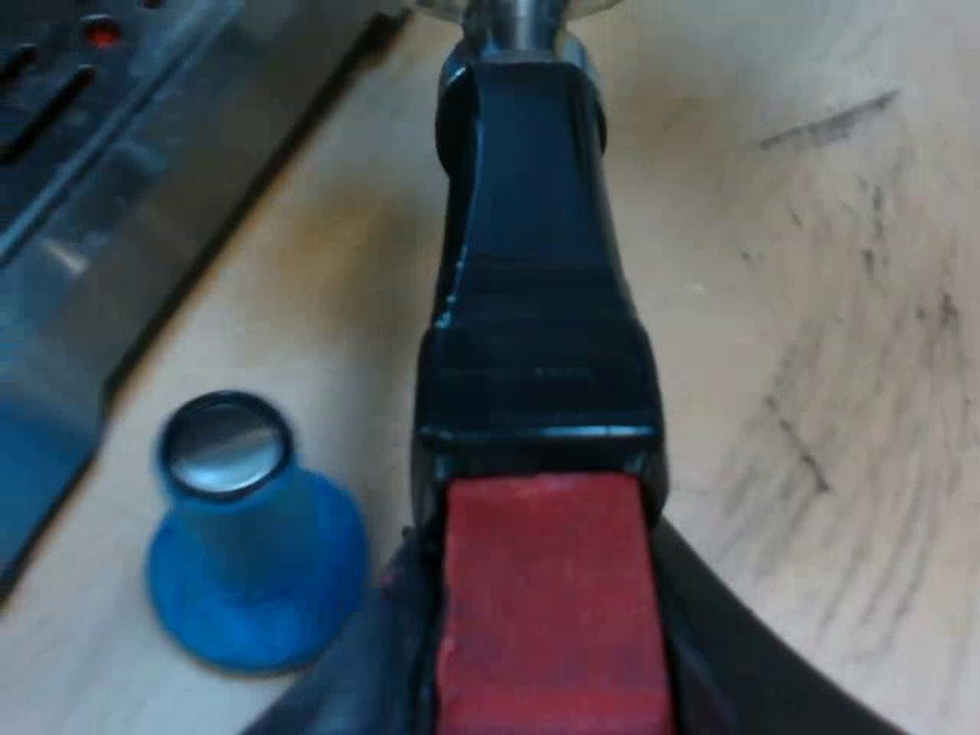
Prompt: Width across the blue tamper seen at column 256, row 565, please.
Response: Approximately 47 mm.

Prompt: What distance separates the red block seen at column 553, row 639 from the camera?
Response: 82 mm from the camera.

